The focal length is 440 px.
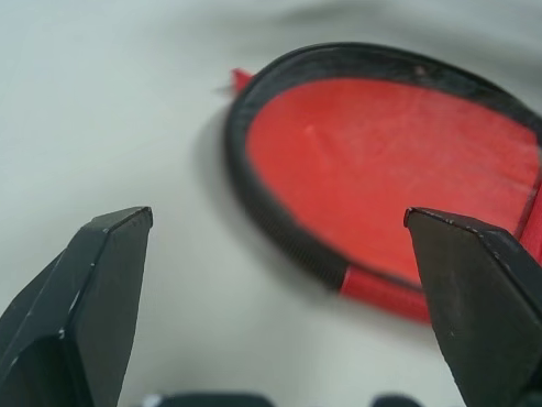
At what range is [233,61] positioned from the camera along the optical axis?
11.28 inches

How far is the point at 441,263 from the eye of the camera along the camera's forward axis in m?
0.091

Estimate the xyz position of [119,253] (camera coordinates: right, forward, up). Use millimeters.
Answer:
(-28, 79, -9)

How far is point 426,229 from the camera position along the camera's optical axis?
9.9cm

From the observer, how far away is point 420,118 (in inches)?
10.39

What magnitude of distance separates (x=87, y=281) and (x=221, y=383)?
0.288 feet

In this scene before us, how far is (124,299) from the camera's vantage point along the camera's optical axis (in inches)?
3.17

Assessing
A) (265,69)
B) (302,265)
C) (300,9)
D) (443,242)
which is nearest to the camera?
(443,242)

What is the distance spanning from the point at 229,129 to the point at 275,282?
0.268ft

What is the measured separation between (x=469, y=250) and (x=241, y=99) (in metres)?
0.170

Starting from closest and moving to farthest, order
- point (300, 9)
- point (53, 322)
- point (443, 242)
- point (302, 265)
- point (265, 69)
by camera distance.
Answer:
point (53, 322)
point (443, 242)
point (302, 265)
point (265, 69)
point (300, 9)

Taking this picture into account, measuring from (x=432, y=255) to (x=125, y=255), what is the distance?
2.51 inches

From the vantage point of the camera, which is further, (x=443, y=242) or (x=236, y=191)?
(x=236, y=191)

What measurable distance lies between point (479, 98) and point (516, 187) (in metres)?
0.072

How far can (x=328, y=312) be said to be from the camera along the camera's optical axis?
0.170 meters

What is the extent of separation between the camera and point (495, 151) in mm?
255

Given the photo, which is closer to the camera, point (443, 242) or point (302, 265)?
point (443, 242)

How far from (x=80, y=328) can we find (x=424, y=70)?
0.911 feet

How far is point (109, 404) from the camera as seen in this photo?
0.233 ft

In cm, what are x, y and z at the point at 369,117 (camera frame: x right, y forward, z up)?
(5.8, 25.5, 5.1)

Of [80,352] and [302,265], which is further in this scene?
[302,265]

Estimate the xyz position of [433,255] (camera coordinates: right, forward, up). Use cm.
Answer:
(3.5, 9.5, -1.1)

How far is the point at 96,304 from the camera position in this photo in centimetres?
6.6
